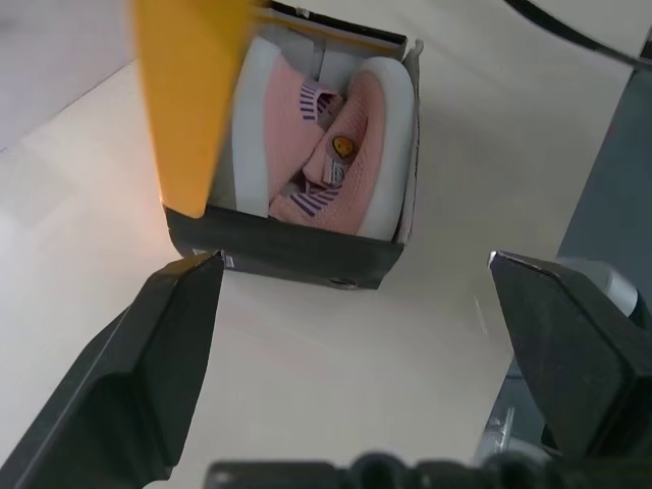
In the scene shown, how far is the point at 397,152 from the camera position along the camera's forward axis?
243 millimetres

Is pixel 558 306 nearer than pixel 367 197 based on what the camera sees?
Yes

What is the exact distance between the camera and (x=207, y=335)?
0.087 meters

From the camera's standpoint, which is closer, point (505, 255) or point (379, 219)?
point (505, 255)

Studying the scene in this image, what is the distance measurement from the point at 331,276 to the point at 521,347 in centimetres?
15.4

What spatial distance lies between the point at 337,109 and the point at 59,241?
0.197 metres

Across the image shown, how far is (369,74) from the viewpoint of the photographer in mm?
265

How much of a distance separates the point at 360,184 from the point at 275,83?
0.091 meters

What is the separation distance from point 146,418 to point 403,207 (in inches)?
7.60

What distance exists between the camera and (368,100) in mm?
262

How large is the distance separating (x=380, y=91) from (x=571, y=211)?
17.9 cm

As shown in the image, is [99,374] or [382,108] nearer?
[99,374]

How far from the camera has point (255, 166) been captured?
23.5 cm

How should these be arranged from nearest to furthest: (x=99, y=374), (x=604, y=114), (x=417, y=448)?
(x=99, y=374) → (x=417, y=448) → (x=604, y=114)

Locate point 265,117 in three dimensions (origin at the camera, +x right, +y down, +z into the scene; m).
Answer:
(-0.037, -0.081, 0.251)

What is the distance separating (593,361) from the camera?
65mm

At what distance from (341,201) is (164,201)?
105 millimetres

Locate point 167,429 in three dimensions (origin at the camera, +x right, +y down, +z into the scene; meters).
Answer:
(-0.027, 0.031, 0.068)

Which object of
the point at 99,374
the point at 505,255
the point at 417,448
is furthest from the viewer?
the point at 417,448

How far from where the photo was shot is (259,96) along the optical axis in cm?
25.4

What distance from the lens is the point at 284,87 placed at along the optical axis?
26.6 centimetres

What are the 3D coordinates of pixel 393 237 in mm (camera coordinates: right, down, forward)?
(40, -5, 233)

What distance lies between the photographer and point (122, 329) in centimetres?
6.5
